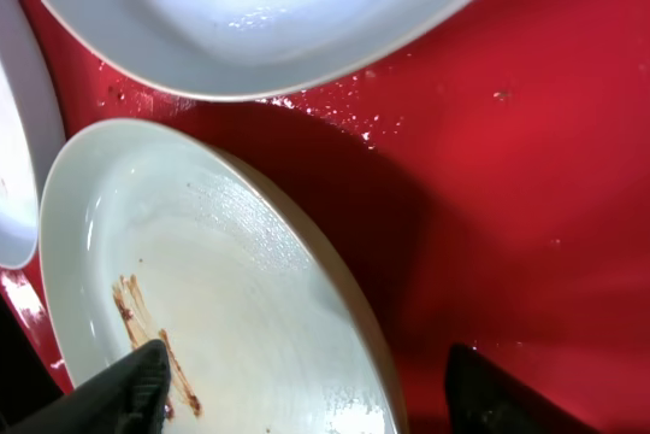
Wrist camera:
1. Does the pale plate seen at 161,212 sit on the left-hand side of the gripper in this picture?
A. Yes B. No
A. Yes
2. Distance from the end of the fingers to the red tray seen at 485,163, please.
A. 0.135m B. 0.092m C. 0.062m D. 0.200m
C. 0.062m
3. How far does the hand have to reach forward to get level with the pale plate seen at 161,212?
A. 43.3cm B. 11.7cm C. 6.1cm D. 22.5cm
C. 6.1cm
